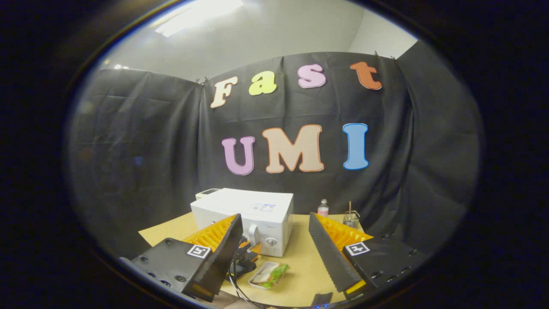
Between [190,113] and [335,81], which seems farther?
[190,113]

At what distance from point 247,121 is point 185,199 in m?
0.91

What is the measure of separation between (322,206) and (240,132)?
765 mm

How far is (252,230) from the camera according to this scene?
1.344 ft

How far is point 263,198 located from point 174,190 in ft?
2.71

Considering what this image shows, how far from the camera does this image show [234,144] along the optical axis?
0.95 m

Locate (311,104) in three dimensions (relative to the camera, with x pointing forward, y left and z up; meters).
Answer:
(0.758, -0.216, 0.369)

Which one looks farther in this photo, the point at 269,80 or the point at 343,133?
the point at 269,80

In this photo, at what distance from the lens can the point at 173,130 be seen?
2.904ft

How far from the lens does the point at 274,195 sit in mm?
647

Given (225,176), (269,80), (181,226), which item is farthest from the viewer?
(225,176)

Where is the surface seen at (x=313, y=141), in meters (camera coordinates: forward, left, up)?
(0.767, -0.220, 0.106)

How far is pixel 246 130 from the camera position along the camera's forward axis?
0.91 meters

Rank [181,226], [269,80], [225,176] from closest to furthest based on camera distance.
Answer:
[181,226]
[269,80]
[225,176]

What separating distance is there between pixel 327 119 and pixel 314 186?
1.512 feet

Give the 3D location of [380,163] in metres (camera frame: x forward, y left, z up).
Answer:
(0.643, -0.620, -0.039)

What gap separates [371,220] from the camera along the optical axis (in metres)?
0.70

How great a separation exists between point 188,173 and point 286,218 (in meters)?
0.97

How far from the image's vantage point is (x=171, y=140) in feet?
2.88

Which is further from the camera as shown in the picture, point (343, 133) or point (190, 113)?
point (190, 113)

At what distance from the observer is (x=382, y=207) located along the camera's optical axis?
26.40 inches

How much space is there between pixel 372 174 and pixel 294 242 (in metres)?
0.62

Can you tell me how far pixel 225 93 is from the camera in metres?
0.99
